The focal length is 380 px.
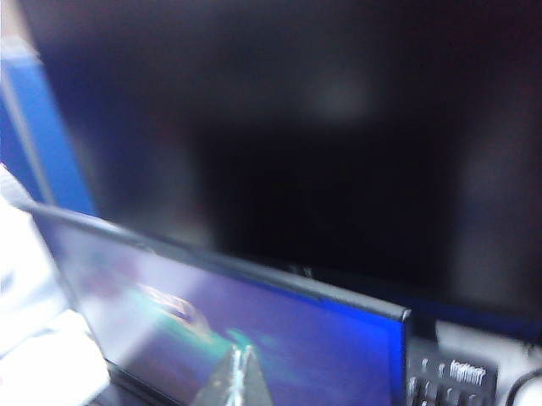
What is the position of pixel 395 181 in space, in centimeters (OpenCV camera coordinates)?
(9.7, -1.6, 31.2)

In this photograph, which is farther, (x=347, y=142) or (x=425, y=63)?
(x=347, y=142)

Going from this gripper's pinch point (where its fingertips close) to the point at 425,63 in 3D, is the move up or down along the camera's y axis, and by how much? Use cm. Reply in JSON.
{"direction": "up", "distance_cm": 13.1}

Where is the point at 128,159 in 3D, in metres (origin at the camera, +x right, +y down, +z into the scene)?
(-0.177, -0.051, 0.464)

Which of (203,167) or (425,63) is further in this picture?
(203,167)

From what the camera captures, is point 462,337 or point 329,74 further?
point 462,337

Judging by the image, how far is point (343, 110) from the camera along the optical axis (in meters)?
0.304

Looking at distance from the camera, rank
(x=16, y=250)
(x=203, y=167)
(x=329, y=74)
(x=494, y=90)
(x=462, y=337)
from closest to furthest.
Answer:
(x=494, y=90)
(x=329, y=74)
(x=203, y=167)
(x=462, y=337)
(x=16, y=250)

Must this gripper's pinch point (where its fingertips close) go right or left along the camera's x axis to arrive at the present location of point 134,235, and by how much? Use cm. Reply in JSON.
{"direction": "left", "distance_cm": 9.7}

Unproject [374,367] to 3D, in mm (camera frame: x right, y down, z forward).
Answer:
(53, 90, 209)

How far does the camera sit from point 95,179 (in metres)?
0.521

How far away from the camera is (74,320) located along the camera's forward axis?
642 mm

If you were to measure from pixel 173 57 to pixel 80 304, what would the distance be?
0.270 metres

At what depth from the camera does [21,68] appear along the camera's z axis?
0.744 metres

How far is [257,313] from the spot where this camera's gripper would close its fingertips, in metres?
0.151

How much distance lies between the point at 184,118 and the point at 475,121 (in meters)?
0.262

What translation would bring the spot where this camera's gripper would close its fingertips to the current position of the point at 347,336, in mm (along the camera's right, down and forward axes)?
(48, 36, 113)

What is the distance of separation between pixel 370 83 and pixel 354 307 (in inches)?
6.63

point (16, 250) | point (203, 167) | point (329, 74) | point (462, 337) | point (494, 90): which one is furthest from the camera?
point (16, 250)

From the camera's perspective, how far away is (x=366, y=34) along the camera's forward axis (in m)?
0.270

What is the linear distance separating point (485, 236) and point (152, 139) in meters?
0.339

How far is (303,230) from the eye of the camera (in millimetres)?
384

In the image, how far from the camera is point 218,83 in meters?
0.350

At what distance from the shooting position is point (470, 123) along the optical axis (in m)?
0.265

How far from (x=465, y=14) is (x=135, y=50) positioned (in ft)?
0.956

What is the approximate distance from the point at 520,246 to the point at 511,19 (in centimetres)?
16.0

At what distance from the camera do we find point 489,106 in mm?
255
